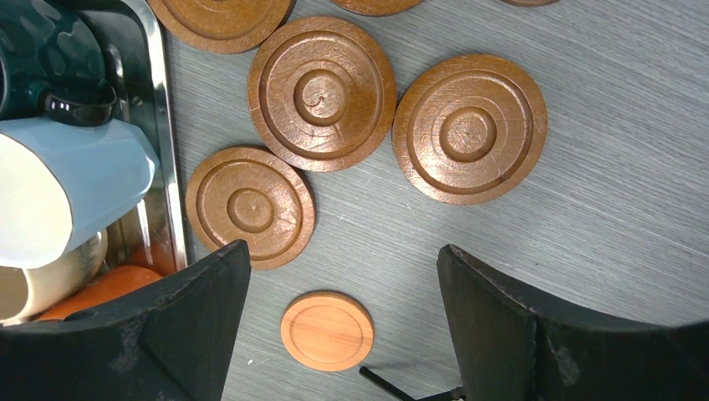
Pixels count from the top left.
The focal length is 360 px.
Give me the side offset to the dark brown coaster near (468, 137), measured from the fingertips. Compared with the fingertips, the dark brown coaster near (468, 137) sits off to the side by 9.1 cm right.
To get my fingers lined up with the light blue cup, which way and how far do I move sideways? In the left-right direction, the light blue cup is displaced from the claw by 15.5 cm left.
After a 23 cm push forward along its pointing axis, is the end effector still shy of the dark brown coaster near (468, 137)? No.
